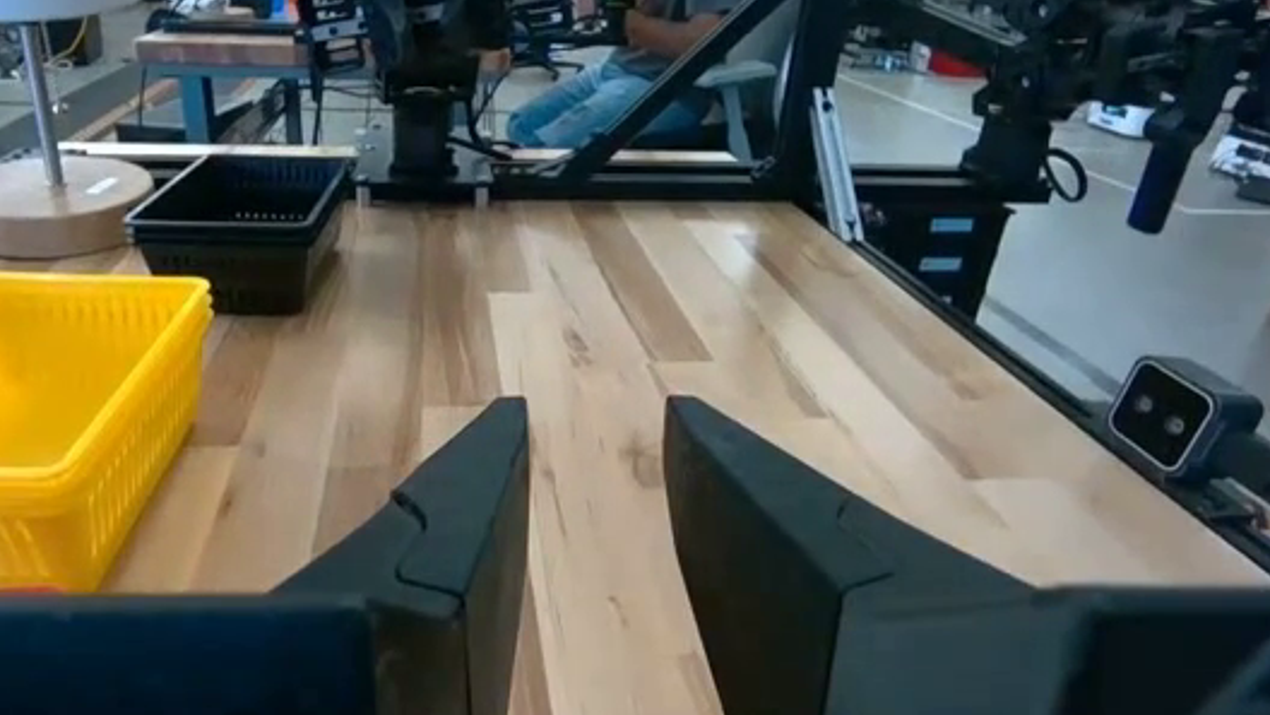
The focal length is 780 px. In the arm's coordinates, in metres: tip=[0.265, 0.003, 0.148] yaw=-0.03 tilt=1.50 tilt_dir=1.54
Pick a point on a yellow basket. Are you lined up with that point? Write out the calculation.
Yellow basket: at (25, 367)
Spot straight below the gripper: below the image
Gap right in the image ~ -0.260 m
Gap up in the image ~ 0.247 m
Image right, in the arm's axes = (cos(yaw), sin(yaw)) = (cos(-0.03), sin(-0.03)) = (1.000, -0.030)
Image up, in the arm's axes = (-sin(yaw), cos(yaw)) = (0.030, 1.000)
Move = gap right * image right + gap up * image up = -0.260 * (1.000, -0.030) + 0.247 * (0.030, 1.000) = (-0.253, 0.255) m
Target = tip + move = (0.265, 0.003) + (-0.253, 0.255) = (0.012, 0.258) m
Length of the move = sqrt((-0.253)**2 + 0.255**2) = 0.359 m
Lined up (within 0.02 m)? 0.359 >= 0.02, so no
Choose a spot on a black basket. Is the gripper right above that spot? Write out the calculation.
Black basket: at (236, 225)
Spot straight below the gripper: below the image
Gap right in the image ~ -0.190 m
Gap up in the image ~ 0.361 m
Image right, in the arm's axes = (cos(yaw), sin(yaw)) = (cos(-0.03), sin(-0.03)) = (1.000, -0.030)
Image up, in the arm's axes = (-sin(yaw), cos(yaw)) = (0.030, 1.000)
Move = gap right * image right + gap up * image up = -0.190 * (1.000, -0.030) + 0.361 * (0.030, 1.000) = (-0.179, 0.367) m
Target = tip + move = (0.265, 0.003) + (-0.179, 0.367) = (0.086, 0.370) m
Length of the move = sqrt((-0.179)**2 + 0.367**2) = 0.408 m
Lined up (within 0.02 m)? 0.408 >= 0.02, so no
